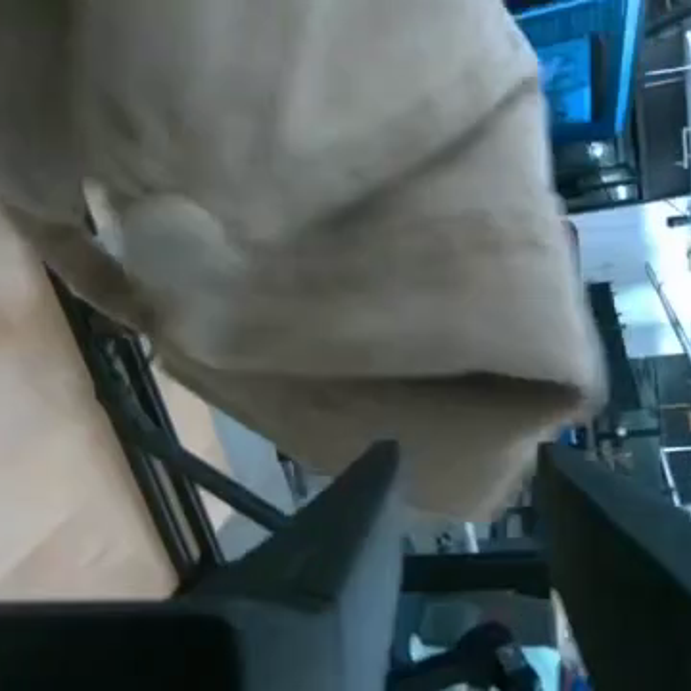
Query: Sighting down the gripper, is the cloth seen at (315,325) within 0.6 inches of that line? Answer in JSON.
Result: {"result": false}
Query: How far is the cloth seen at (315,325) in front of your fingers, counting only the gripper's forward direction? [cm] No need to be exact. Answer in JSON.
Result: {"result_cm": 3}
